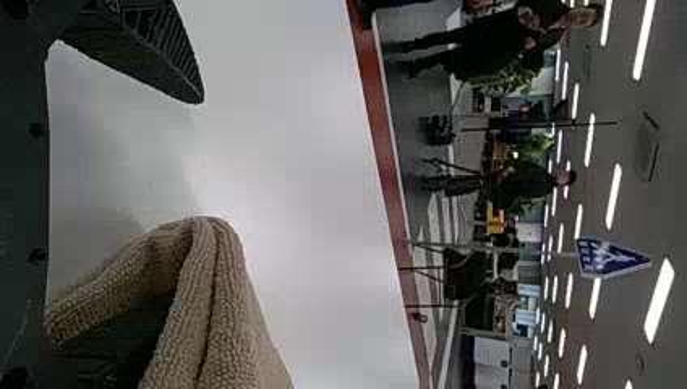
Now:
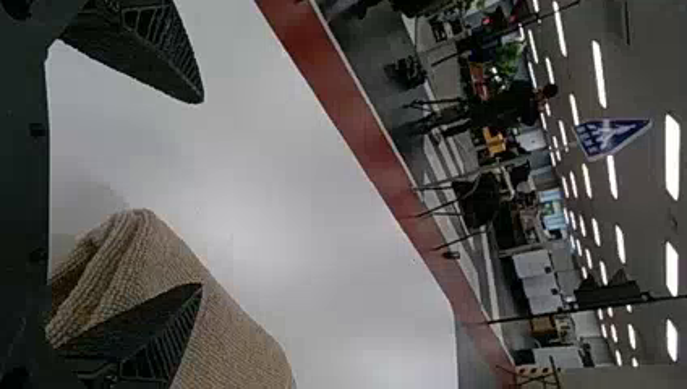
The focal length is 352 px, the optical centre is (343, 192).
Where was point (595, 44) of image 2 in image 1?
[618, 167]
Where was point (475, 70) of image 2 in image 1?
[498, 149]
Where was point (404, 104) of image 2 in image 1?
[424, 158]
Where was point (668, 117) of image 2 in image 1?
[666, 261]
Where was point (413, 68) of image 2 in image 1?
[444, 128]
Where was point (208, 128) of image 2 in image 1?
[278, 161]
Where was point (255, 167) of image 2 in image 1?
[304, 211]
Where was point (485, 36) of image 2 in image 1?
[517, 121]
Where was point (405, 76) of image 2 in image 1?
[434, 133]
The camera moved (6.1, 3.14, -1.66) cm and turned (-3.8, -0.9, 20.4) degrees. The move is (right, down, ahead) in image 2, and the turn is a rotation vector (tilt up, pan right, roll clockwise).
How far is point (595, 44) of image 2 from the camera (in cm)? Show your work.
Same point in image 1: (618, 167)
Lens distortion: small
With the camera's turn undone = (618, 167) rotated by (3.8, 0.9, -20.4) degrees = (600, 45)
Disparity in x = 600 - 595 = 5 px, too small to triangulate
Estimated depth: about 504.7 cm
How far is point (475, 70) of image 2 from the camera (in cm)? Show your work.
Same point in image 1: (498, 149)
Lens distortion: small
With the camera's turn undone = (498, 149) rotated by (3.8, 0.9, -20.4) degrees = (477, 71)
Disparity in x = 477 - 475 = 2 px, too small to triangulate
Estimated depth: about 619.3 cm
